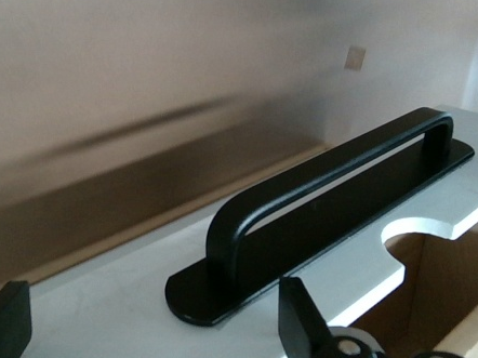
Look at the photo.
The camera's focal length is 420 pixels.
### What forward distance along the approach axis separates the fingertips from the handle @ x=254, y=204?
2.2 centimeters

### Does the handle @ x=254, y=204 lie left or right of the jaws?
Right

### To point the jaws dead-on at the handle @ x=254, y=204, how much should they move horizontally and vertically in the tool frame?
Right 4.2 centimeters / up 2.7 centimeters

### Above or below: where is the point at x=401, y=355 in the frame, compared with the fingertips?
Below

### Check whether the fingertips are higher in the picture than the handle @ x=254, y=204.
No

